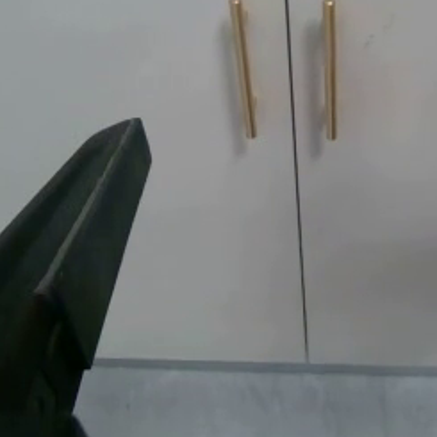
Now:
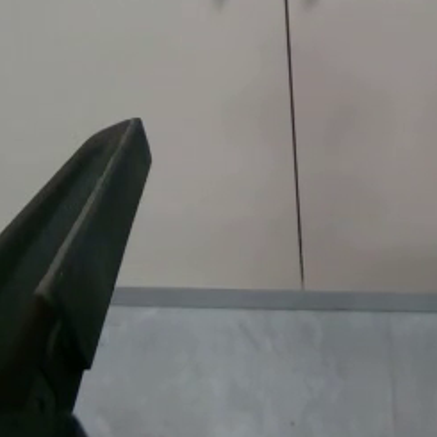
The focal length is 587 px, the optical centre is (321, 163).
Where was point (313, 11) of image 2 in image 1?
[317, 159]
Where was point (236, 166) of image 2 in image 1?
[251, 269]
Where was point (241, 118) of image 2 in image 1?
[256, 234]
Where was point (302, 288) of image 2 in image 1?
[307, 360]
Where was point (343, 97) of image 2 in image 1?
[342, 219]
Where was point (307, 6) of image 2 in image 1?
[312, 155]
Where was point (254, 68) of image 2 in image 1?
[267, 198]
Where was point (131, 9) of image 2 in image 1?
[164, 156]
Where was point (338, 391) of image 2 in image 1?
out of view
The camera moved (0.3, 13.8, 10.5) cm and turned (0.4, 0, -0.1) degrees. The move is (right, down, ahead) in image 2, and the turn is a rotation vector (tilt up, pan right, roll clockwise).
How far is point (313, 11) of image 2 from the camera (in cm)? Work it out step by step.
Match in image 1: (317, 159)
Lens distortion: small
Without the rotation = (317, 159) rotated by (-0.4, 0, 0.1) degrees = (317, 163)
Shift in y = 163 - 11 = 152 px
Pixels from centre = 163 - 163 = 0 px
Depth = (focal length × move down - pixels from centre × move ahead) / shift = (587 × 13.8 - 0 × 10.5) / 152 = (8100.6 - 0) / 152 = 8100.6 / 152 = 53.3 cm
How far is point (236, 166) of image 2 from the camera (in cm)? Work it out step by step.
Match in image 1: (251, 269)
Lens distortion: small
Without the rotation = (251, 269) rotated by (-0.4, 0, 0.1) degrees = (251, 273)
Shift in y = 273 - 166 = 107 px
Pixels from centre = 273 - 163 = 110 px
Depth = (focal length × move down - pixels from centre × move ahead) / shift = (587 × 13.8 - 110 × 10.5) / 107 = (8100.6 - 1155) / 107 = 6945.6 / 107 = 64.9 cm
